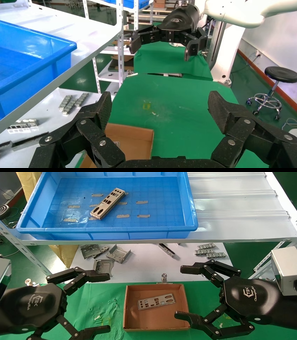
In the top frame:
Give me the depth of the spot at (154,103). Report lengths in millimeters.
712 mm

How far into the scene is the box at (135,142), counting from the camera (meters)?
0.528 m

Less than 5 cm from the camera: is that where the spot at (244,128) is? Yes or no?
no

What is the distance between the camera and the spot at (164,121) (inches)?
24.4 in

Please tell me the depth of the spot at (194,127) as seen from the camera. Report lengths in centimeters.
60.1 cm

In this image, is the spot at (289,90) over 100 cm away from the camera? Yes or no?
yes

